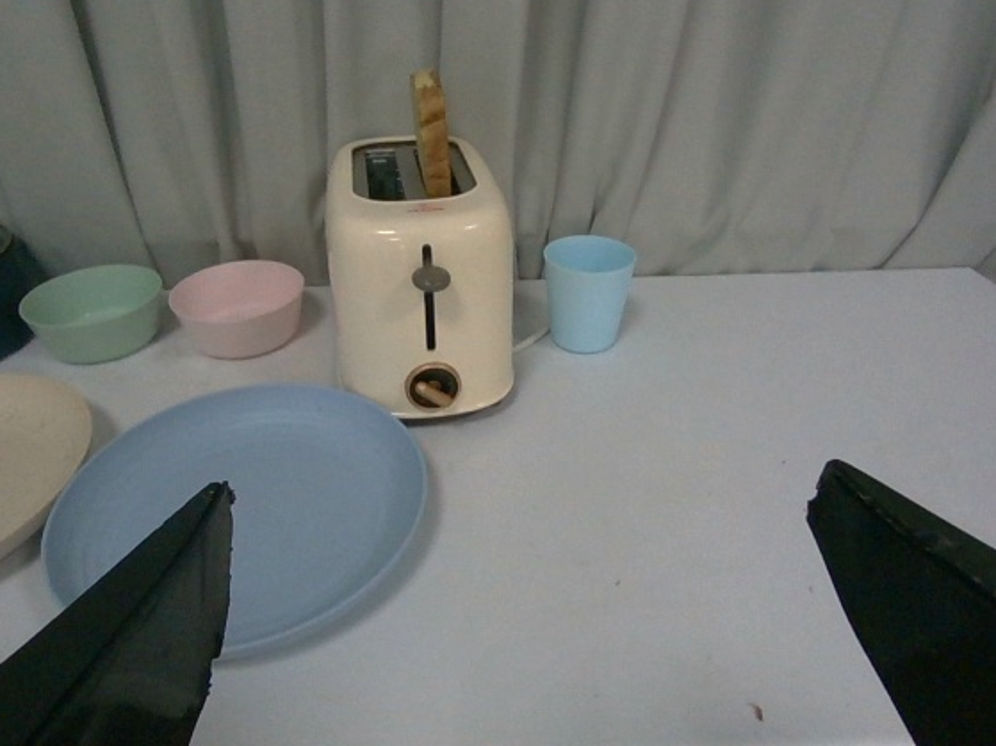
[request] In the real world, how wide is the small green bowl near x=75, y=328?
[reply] 11.3 centimetres
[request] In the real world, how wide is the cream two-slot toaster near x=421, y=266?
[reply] 12.5 centimetres
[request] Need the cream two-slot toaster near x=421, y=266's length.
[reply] 19.4 centimetres
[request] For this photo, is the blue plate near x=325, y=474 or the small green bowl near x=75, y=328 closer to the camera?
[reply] The blue plate
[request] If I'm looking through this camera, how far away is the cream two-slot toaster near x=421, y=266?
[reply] 46.2 centimetres
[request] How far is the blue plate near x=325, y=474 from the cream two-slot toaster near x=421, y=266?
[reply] 15.5 centimetres
